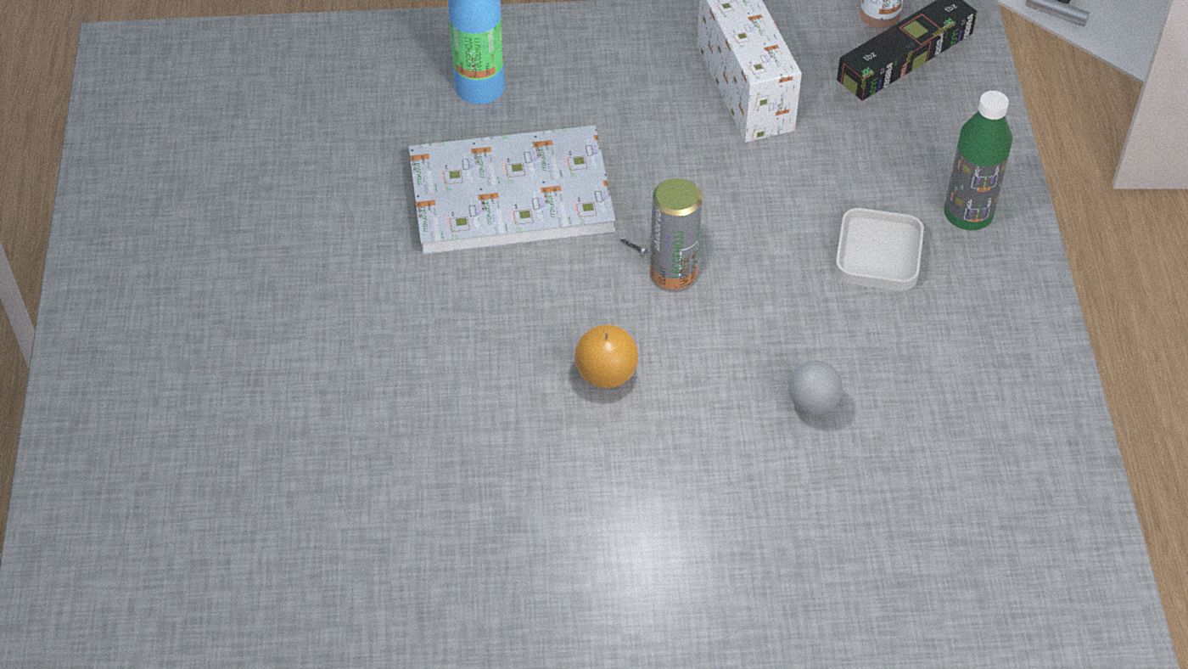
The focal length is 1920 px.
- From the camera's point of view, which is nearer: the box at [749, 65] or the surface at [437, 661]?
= surface at [437, 661]
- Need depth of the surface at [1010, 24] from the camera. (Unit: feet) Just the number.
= 11.2
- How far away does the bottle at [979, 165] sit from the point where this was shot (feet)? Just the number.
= 6.9
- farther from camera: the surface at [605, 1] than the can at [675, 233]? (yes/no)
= Yes
